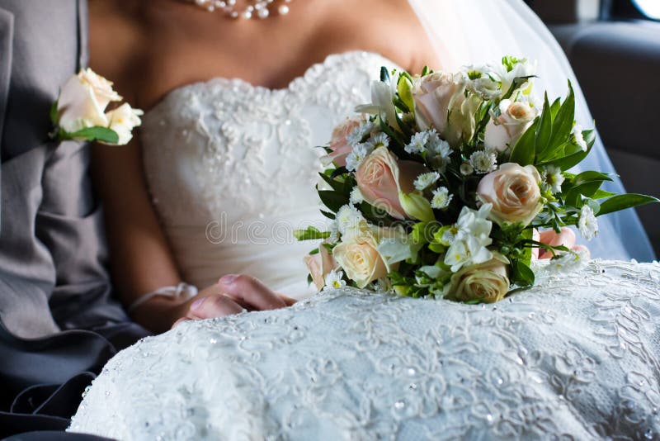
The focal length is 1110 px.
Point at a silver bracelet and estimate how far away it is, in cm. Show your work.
Position in the image: (167, 292)
Edge pixels: (129, 305), (196, 287)
Apparent size = √((196 − 129)² + (305 − 287)²) = 69 px
Actual size ≈ 6.8 cm
Depth = focal length × actual size / apparent size = 1110 × 6.8 / 69 = 109.4 cm
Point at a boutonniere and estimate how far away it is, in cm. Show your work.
Position in the image: (92, 111)
Edge pixels: (57, 99), (136, 126)
Apparent size = √((136 − 57)² + (126 − 99)²) = 83 px
Actual size ≈ 7.4 cm
Depth = focal length × actual size / apparent size = 1110 × 7.4 / 83 = 99.0 cm
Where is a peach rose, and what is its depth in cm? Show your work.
Position in the image: (388, 182)
Edge pixels: (369, 155), (412, 216)
Apparent size = √((412 − 369)² + (216 − 155)²) = 75 px
Actual size ≈ 5.3 cm
Depth = focal length × actual size / apparent size = 1110 × 5.3 / 75 = 78.4 cm
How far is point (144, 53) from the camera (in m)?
1.103
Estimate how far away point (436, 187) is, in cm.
78.6
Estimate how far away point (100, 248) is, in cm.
106.3
